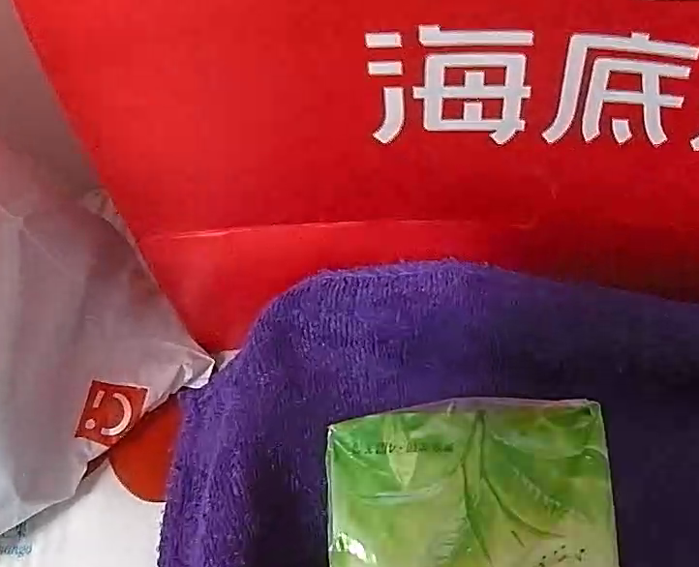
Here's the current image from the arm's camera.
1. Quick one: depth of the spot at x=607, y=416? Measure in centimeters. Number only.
13.9
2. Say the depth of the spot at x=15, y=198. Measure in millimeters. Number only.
139
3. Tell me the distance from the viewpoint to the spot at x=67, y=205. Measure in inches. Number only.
6.1
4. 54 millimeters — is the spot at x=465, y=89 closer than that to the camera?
No
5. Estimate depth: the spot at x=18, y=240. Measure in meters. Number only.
0.140
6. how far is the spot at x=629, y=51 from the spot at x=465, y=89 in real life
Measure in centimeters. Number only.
3.2
